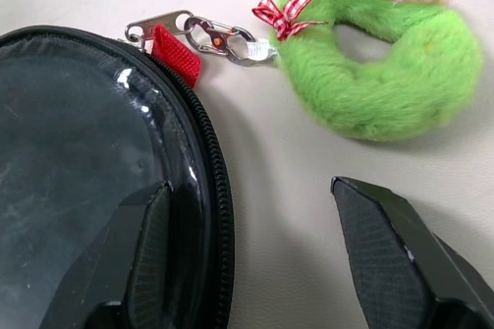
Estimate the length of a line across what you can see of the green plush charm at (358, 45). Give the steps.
True span ≈ 5.0 cm
Edges: (291, 79), (441, 4)
Span in pixels = √((441 − 291)² + (79 − 4)²) = 168 px
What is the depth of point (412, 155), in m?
0.11
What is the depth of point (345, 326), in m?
0.09
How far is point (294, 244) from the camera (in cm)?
10.4
